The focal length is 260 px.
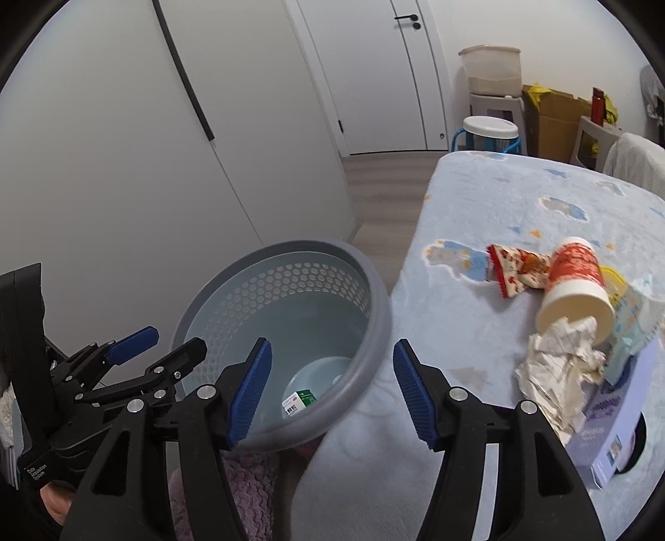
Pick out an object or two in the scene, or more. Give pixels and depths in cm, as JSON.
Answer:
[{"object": "bed", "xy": [499, 200], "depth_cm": 30.6}]

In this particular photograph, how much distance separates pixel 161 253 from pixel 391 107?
1.718 metres

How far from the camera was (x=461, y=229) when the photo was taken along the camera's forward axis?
0.934ft

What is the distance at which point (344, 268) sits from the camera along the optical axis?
12.16 inches

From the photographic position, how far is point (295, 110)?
0.674 m

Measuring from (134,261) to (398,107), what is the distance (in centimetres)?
177.5

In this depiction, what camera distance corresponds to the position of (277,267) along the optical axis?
36.4cm

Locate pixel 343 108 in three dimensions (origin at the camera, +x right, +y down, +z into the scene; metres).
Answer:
(0.082, -1.262, 1.599)

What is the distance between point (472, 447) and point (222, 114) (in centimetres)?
65.8

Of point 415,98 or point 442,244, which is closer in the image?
point 442,244

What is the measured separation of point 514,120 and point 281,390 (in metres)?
1.543

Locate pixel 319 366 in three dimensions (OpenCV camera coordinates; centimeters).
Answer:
(-2.5, 17.2, 47.9)

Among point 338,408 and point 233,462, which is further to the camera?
point 233,462

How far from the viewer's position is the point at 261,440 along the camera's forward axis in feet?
0.515

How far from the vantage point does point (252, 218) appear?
0.614 m

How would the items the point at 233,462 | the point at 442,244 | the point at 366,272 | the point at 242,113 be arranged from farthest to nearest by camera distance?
1. the point at 242,113
2. the point at 233,462
3. the point at 442,244
4. the point at 366,272

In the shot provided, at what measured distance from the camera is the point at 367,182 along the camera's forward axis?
58.10 inches

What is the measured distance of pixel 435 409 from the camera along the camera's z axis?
71 mm
